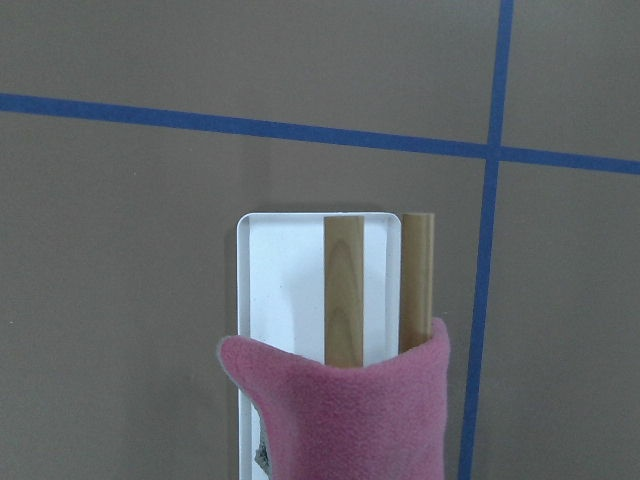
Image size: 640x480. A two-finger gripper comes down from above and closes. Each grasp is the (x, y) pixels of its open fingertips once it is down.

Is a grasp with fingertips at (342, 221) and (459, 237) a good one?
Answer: No

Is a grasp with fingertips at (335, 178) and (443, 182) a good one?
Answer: No

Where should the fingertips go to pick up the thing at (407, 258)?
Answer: [[408, 334], [437, 235]]

